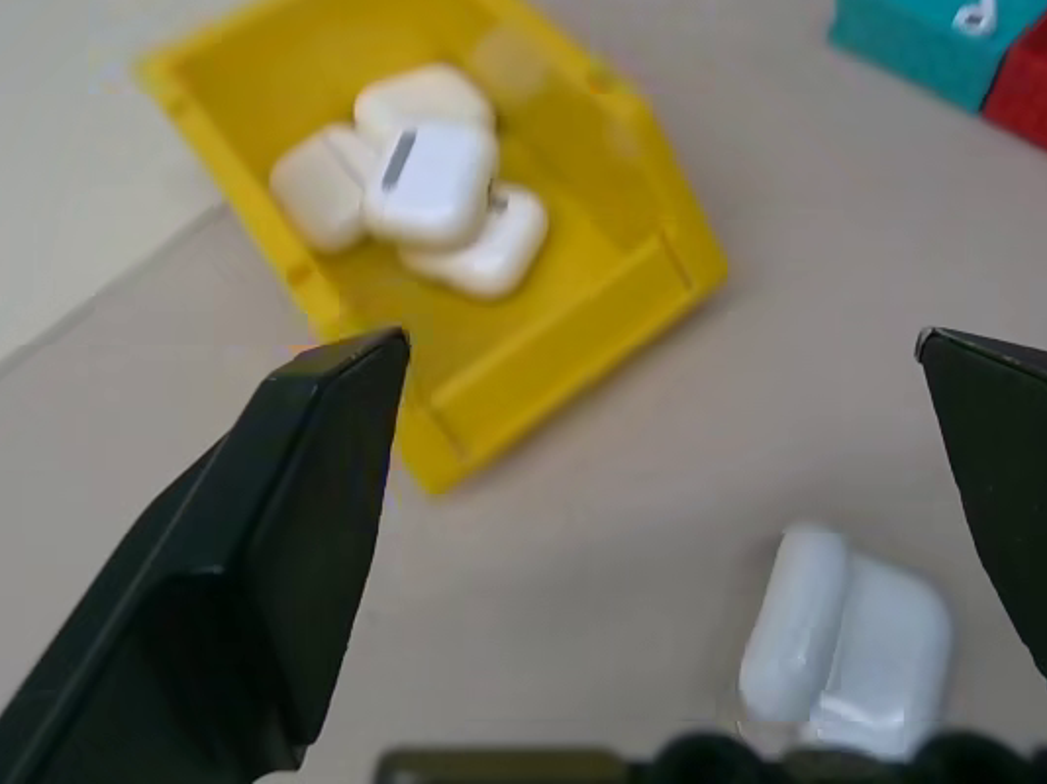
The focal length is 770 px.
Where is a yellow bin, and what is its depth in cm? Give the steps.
Position in the image: (593, 132)
Endpoints: (285, 282), (601, 63)
Size in pixels = √((601 − 285)² + (282 − 63)²) = 384 px
True size ≈ 10.9 cm
Depth = focal length × true size / size in pixels = 770 × 10.9 / 384 = 21.9 cm
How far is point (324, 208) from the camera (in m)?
0.271
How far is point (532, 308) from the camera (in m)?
0.268
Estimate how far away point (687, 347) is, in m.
0.257
